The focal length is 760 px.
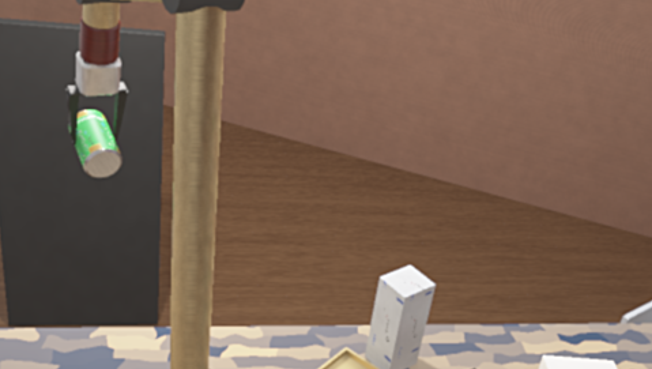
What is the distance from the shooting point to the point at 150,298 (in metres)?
2.82

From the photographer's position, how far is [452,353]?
157.9 centimetres

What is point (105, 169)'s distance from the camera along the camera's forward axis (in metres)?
1.38

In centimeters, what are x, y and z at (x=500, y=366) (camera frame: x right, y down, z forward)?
(35.8, 37.4, 156.0)

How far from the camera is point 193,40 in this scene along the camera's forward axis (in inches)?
34.10

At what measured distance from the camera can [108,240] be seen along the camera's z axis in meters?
2.67

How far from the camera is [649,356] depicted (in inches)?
64.77

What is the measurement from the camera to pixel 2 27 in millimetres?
2248

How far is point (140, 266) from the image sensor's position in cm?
273.8

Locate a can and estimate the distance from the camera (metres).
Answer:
(97, 145), 1.354 metres

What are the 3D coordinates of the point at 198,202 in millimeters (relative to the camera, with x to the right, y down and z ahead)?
(-160, 22, 967)
